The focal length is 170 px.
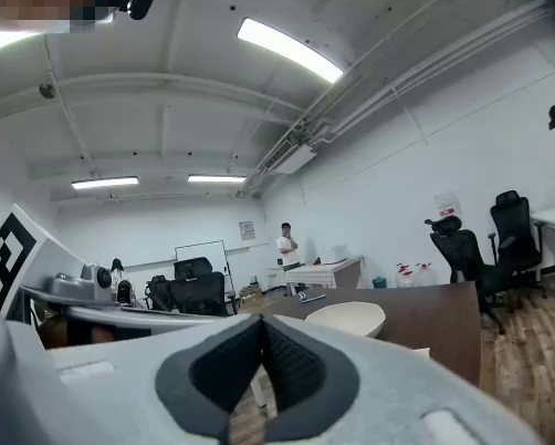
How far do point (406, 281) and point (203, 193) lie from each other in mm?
5010

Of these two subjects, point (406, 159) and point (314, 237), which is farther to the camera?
point (314, 237)

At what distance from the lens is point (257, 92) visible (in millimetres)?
2387

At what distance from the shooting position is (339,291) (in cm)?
117.1

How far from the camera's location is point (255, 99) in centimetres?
263.4

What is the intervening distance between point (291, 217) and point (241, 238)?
1.660m

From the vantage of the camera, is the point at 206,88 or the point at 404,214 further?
the point at 404,214

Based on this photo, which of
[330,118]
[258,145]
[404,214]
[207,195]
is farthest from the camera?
[207,195]

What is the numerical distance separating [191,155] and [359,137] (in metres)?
3.633

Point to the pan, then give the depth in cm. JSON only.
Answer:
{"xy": [344, 319], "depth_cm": 70.4}

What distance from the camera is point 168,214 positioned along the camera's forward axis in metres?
4.036

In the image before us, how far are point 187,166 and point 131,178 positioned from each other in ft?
4.247

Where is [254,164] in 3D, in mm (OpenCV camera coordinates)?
(-605, -1609, 4501)

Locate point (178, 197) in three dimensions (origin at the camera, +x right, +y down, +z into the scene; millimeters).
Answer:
(-2811, -747, 4307)

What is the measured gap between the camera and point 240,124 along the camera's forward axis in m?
3.126

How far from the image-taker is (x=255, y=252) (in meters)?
5.235

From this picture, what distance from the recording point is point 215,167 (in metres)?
3.832

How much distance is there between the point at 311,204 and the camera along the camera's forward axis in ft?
13.710
